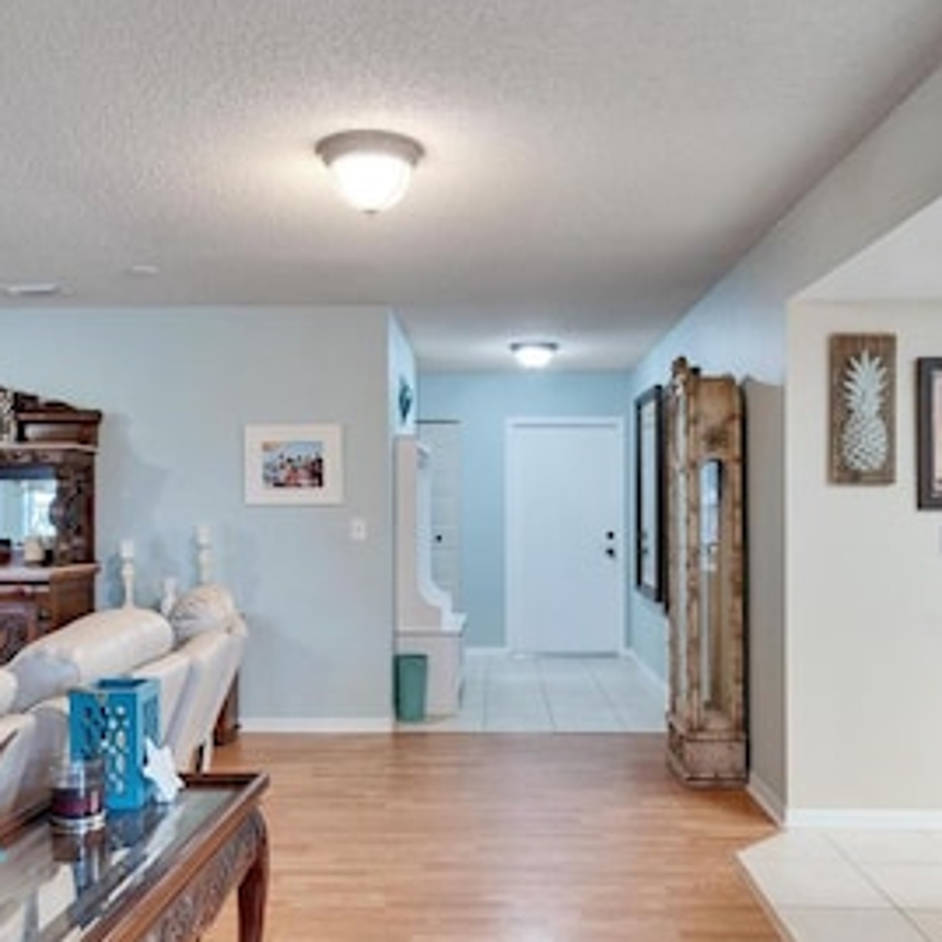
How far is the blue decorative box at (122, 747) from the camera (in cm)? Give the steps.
Opposite edges: (113, 678), (113, 817)
True size ~ 25.0 cm
Size in the image = 817 - 678 = 139 px
Focal length ~ 1030 px
Distance = focal length * true size / size in the image = 1030 * 25.0 / 139 = 185.3 cm
